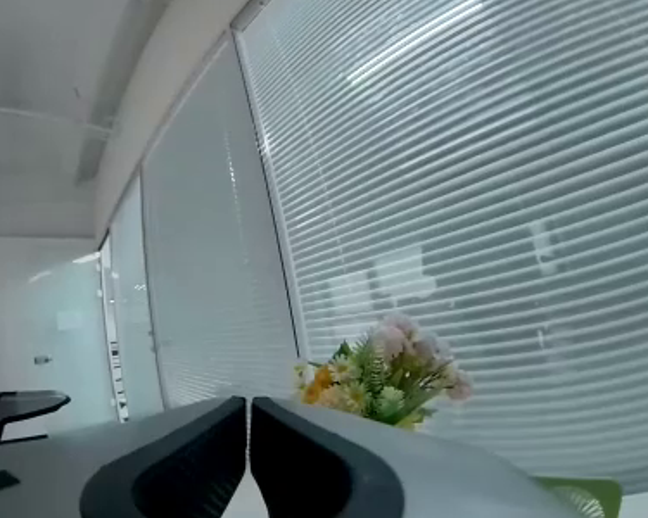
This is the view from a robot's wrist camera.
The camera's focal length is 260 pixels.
[request] what depth is pixel (33, 271) at
Tell me briefly.
[reply] Roughly 5.1 ft.
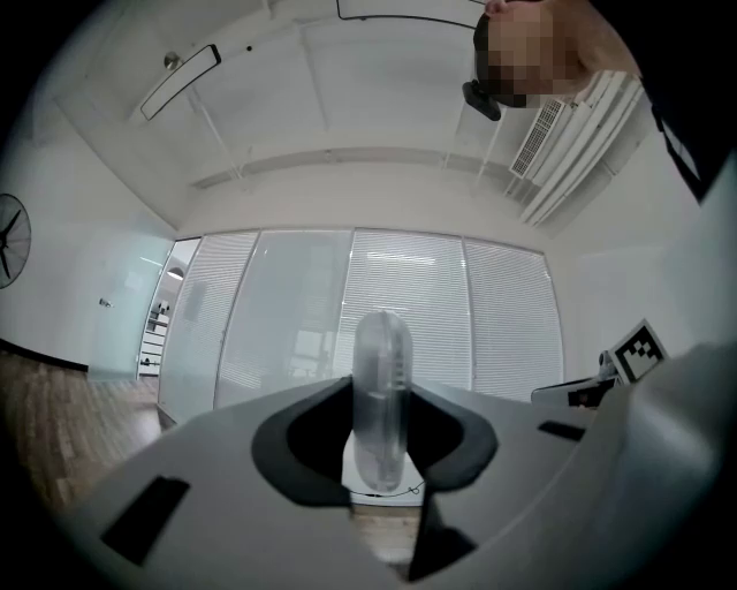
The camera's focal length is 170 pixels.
[request] what depth is pixel (470, 152) at
Tell me briefly.
[reply] Roughly 4.5 ft.
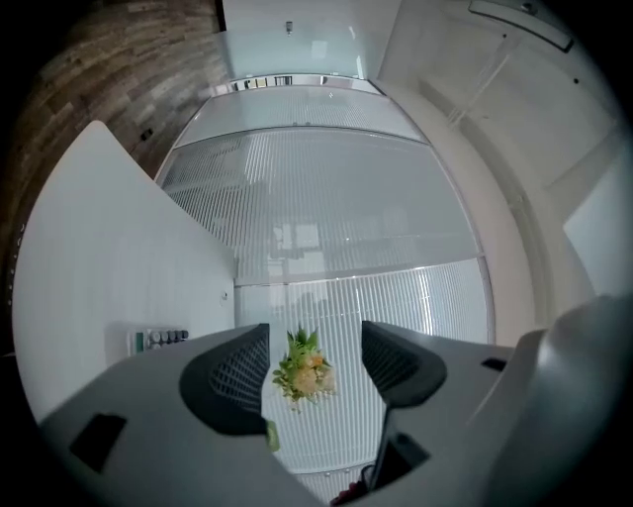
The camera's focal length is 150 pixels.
[request] what depth is pixel (230, 222) at
Tell me briefly.
[reply] Roughly 2.1 ft.
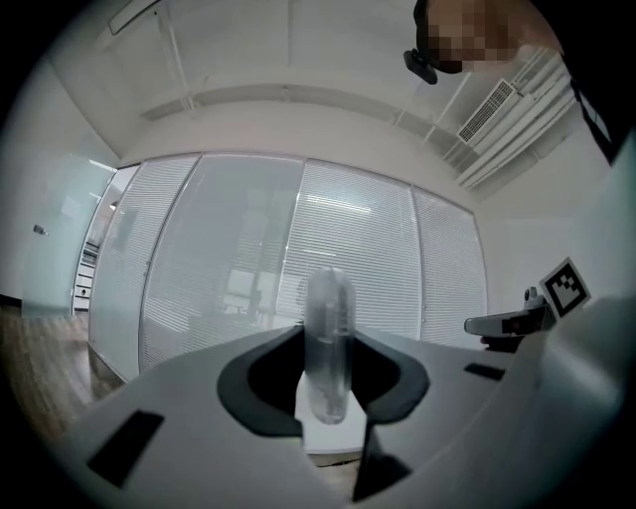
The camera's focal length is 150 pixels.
[request] what depth is pixel (295, 178) at
Tell me briefly.
[reply] Roughly 3.5 ft.
